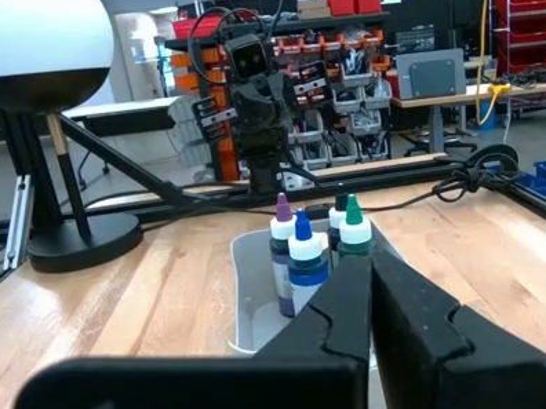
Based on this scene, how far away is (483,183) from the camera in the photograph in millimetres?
640

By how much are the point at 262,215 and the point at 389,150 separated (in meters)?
1.773

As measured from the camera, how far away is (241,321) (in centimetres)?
41.4

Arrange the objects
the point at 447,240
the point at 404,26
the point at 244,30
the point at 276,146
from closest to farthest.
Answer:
the point at 447,240
the point at 244,30
the point at 276,146
the point at 404,26

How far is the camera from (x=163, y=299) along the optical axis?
52.1cm

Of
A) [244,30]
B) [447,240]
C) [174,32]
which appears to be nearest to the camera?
[447,240]

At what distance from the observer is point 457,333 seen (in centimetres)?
6.3

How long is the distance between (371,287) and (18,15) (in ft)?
1.933

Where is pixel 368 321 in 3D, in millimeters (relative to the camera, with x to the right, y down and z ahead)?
(15, 19, 70)

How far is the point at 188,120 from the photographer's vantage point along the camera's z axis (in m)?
2.711

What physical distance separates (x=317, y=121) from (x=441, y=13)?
1963mm

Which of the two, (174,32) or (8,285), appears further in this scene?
(174,32)

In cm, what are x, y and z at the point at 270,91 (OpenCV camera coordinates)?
(-0.1, -14.0, 55.5)

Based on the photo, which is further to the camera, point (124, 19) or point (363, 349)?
point (124, 19)

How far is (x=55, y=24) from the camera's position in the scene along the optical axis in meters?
0.549

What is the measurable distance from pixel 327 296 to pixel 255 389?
43mm

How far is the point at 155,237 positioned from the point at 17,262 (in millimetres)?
186

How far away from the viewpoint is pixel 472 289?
1.404ft

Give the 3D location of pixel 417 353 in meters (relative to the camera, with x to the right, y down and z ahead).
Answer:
(0.022, 0.023, 0.067)

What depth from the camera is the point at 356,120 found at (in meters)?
2.188

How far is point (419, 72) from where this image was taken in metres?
2.135

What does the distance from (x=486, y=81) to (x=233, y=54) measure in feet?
6.904

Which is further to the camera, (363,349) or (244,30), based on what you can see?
(244,30)
